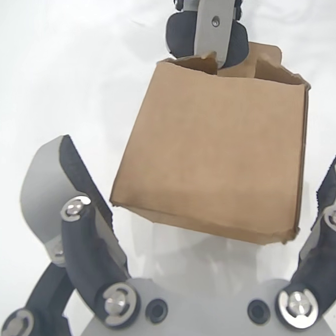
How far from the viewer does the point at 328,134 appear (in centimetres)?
17.8

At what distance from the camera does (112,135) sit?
21.7 centimetres

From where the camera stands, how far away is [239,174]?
0.359 ft

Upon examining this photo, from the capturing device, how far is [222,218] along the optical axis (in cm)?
10.5

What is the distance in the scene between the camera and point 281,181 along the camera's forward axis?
0.105 metres

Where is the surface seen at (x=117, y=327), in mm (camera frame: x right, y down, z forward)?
(-12, 38, 61)

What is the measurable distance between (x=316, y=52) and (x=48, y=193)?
0.255 m

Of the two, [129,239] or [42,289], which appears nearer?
[42,289]

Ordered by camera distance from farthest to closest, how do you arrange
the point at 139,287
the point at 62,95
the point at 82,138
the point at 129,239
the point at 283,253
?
the point at 62,95, the point at 82,138, the point at 129,239, the point at 283,253, the point at 139,287

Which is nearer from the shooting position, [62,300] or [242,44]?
[62,300]

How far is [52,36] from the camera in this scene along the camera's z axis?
280 millimetres

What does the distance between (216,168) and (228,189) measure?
0.44 inches

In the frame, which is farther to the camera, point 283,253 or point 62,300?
point 283,253

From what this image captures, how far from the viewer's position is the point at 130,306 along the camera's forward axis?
0.063 metres

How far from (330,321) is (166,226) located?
0.402 feet

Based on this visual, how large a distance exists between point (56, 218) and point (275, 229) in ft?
0.278

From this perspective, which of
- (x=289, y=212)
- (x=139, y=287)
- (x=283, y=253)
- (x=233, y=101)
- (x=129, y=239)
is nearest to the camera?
(x=139, y=287)

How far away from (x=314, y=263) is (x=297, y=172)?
48 millimetres

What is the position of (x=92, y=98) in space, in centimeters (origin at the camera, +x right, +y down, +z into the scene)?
(-7.2, -6.7, 23.7)

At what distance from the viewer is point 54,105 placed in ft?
0.793

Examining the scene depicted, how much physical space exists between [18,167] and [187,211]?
179 millimetres

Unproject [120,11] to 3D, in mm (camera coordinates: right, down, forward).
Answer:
(-58, -185, 276)

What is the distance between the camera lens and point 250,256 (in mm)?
161
